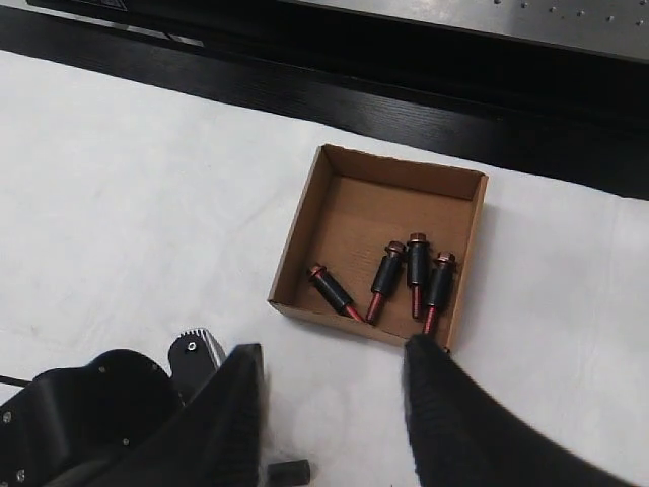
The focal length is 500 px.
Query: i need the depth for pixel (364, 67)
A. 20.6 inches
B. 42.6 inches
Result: A.
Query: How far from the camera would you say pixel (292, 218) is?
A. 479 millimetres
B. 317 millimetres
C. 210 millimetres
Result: A.
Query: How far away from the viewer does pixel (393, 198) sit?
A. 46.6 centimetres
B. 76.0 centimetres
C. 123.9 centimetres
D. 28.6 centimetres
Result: A.
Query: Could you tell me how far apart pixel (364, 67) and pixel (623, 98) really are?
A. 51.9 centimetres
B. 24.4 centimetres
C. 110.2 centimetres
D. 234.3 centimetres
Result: B.
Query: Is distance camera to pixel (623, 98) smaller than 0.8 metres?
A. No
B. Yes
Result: B.
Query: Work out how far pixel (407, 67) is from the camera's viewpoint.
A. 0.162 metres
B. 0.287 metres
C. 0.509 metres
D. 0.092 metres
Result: C.
